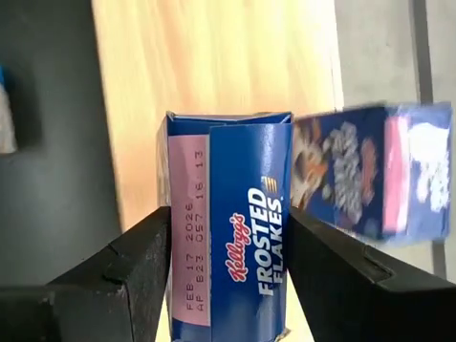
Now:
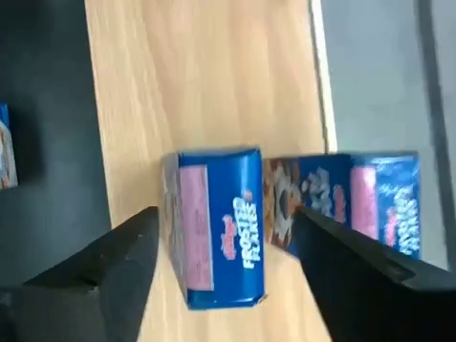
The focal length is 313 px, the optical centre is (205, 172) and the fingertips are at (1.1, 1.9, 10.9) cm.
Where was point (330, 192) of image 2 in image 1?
[358, 147]
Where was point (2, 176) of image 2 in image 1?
out of view
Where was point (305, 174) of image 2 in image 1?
[327, 131]
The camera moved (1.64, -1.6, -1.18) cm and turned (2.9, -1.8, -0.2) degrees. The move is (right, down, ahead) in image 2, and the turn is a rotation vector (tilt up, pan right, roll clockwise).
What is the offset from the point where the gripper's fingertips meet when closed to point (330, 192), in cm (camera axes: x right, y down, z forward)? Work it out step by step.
Match in image 1: (358, 147)
Lens distortion: small
With the camera's turn undone = (358, 147) rotated by (-2.9, 1.8, 0.2) degrees = (370, 163)
Parallax in x = 370 - 330 = 40 px
Pixels from centre = 370 - 205 = 165 px
Depth = (focal length · move right - pixels from centre · move ahead) / parallax = (313 · 1.64 - 165 · (-1.18)) / 40 = (513.32 - (-194.7)) / 40 = 708.02 / 40 = 17.7 cm
Right of the camera = (x - centre x) · depth / focal length = (330 - 205) · 17.7 / 313 = 7.1 cm
Down from the camera = (y - centre y) · depth / focal length = (192 - 172) · 17.7 / 313 = 1.1 cm
From the fingertips = (right, down, depth) - fingertips = (7.1, 1.1, 17.7) - (1.1, 1.9, 10.9) = (6.0, -0.8, 6.8) cm
Would the fingertips close on that exact spot? no
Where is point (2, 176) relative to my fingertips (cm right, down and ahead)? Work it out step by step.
Match in image 1: out of view, so can't triangulate
Depth ≈ 25.0 cm
Right of the camera ≈ -16.5 cm
Down from the camera ≈ 0.3 cm
From the fingertips = (right, down, depth) - fingertips = (-16.5, 0.3, 25.0) - (1.1, 1.9, 10.9) = (-17.6, -1.6, 14.1) cm
Would the fingertips close on that exact spot? no
